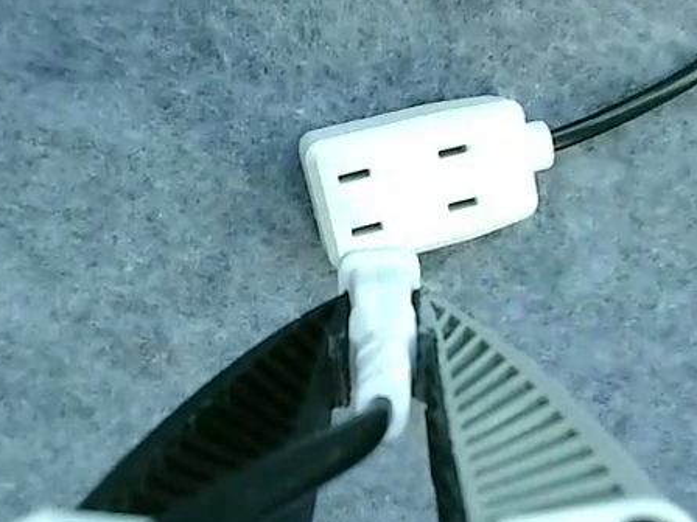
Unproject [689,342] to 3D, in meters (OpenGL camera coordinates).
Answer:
(0.096, -0.023, -0.194)

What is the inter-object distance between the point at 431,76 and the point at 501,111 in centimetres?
2.3

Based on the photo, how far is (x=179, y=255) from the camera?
0.169m

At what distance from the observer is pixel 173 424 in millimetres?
96

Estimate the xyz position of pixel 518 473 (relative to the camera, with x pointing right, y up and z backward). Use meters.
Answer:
(0.021, -0.026, -0.086)

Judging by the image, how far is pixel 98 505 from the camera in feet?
0.274

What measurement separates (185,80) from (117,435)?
88 mm

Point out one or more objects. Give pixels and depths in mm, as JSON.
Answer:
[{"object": "grey felt-like counter", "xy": [89, 78], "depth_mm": 155}, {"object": "white two-prong plug", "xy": [377, 353], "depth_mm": 118}, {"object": "white rectangular outlet block", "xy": [425, 176], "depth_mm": 152}]

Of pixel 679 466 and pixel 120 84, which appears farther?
pixel 679 466

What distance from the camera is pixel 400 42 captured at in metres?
0.161

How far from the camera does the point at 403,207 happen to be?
15.3 centimetres

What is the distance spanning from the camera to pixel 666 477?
205mm

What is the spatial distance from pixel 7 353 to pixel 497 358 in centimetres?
11.8

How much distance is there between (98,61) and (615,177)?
4.98 inches

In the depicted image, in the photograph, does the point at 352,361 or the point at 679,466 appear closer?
the point at 352,361

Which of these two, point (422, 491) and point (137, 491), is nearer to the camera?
point (137, 491)

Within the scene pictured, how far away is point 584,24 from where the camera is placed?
0.541 feet

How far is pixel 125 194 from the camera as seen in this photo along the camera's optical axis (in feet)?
0.535
